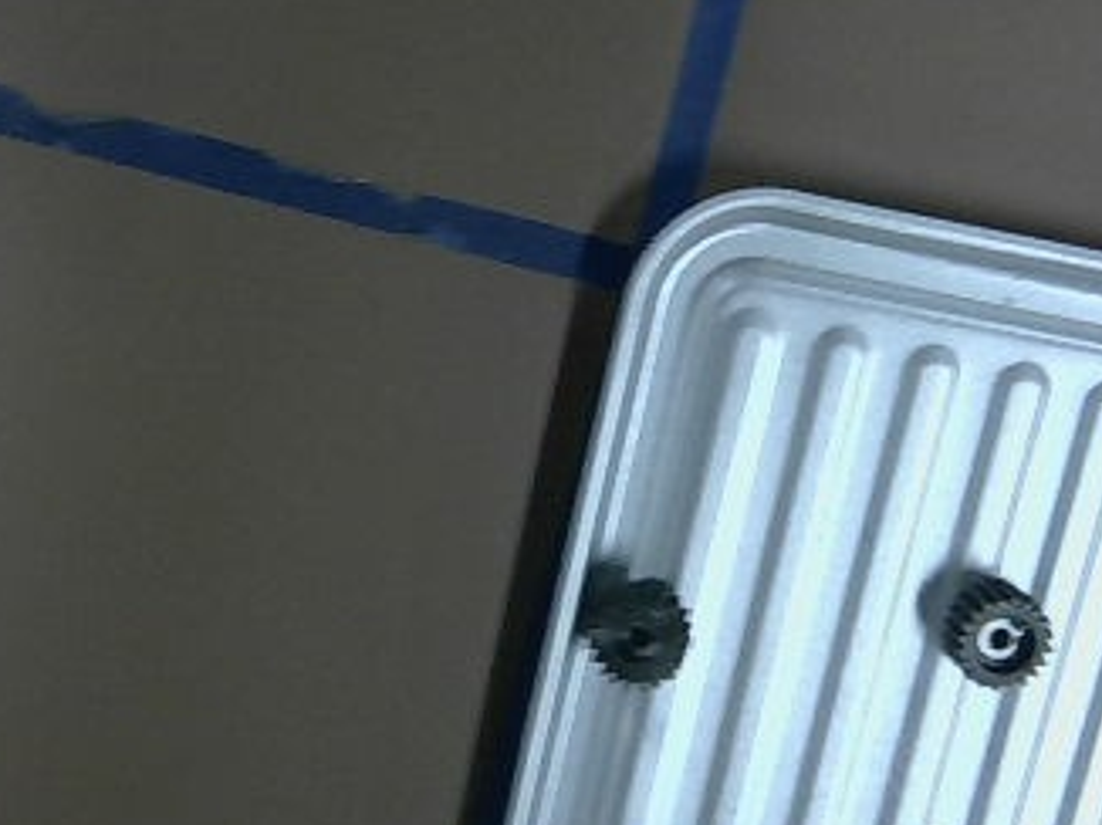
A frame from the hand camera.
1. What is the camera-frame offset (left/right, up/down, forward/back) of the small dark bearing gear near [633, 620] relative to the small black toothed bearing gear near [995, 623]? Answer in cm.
left by 7.8 cm / up by 0.2 cm / back by 0.7 cm
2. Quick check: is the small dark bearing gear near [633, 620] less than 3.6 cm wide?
yes
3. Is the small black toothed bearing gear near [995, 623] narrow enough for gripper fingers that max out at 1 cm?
no
